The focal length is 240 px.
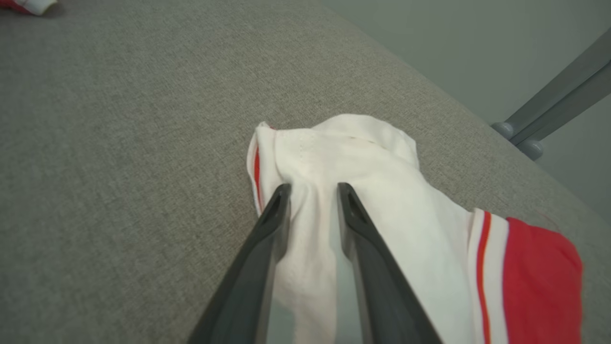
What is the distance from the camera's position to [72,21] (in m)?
0.16

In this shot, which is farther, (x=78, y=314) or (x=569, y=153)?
(x=569, y=153)

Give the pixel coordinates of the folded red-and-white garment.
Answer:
[382, 190]

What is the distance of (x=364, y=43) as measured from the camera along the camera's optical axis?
0.700ft

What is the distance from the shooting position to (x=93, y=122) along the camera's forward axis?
124 millimetres

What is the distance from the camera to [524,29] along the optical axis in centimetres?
31.9

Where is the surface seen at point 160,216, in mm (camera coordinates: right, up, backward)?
(-65, -21, -105)

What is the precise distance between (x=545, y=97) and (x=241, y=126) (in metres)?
0.46

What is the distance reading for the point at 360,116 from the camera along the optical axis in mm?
137

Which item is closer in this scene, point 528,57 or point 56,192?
point 56,192

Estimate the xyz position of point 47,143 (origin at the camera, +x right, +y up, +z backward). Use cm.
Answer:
(-13.2, 1.3, -11.4)

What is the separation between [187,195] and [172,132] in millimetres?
41

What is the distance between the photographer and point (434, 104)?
0.19 metres

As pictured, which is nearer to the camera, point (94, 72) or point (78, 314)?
point (78, 314)

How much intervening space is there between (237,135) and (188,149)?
2.7 cm

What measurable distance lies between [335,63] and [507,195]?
0.15m

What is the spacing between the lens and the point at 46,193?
102 millimetres

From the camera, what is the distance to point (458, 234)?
0.389ft
